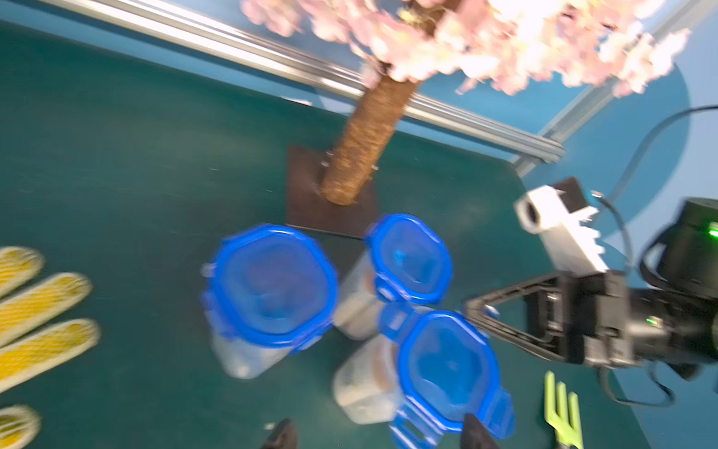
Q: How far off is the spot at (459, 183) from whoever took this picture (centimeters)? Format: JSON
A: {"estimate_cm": 62.2}
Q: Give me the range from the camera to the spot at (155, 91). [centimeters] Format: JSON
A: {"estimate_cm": 43.6}
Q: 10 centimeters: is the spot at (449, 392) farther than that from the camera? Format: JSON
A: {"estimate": true}
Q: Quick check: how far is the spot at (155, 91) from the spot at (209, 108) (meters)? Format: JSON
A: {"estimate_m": 0.062}
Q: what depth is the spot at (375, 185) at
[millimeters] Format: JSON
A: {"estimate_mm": 516}
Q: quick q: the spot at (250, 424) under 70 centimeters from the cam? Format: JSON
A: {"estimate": true}
